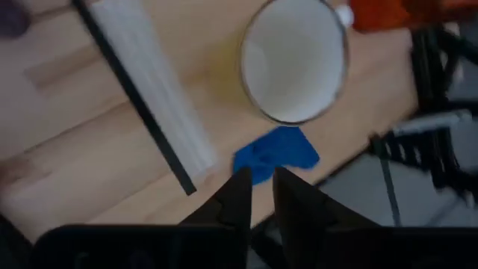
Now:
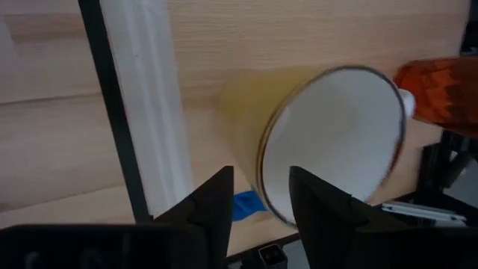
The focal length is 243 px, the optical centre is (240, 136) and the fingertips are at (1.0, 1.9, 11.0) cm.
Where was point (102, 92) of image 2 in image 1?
[130, 99]
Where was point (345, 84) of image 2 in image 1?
[284, 12]
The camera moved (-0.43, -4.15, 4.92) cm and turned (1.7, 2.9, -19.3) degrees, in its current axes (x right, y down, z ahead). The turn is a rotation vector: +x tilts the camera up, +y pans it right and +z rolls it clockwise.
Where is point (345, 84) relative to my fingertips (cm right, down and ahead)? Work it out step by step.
Same point in image 1: (284, 12)
Lens distortion: small
With the camera's turn undone = (284, 12) rotated by (-1.7, -2.9, 19.3) degrees = (307, 41)
Shift in y = 41 − 84 = -43 px
Pixels from centre = 41 − 136 = -95 px
Depth = (focal length × move down − pixels from centre × move ahead) ÷ shift = (243 × (-4.15) − (-95) × 4.92) ÷ (-43) = (-1008.45 − (-467.4)) ÷ (-43) = -541.05 ÷ (-43) = 12.6 cm
Right of the camera = (x − centre x) × depth ÷ focal length = (345 − 240) × 12.6 ÷ 243 = 5.4 cm
Down from the camera = (y − centre y) × depth ÷ focal length = (84 − 136) × 12.6 ÷ 243 = -2.7 cm
From the fingertips = (right, down, depth) − fingertips = (5.4, -2.7, 12.6) − (1.0, 1.9, 11.0) = (4.4, -4.6, 1.6) cm
Between the fingers? no
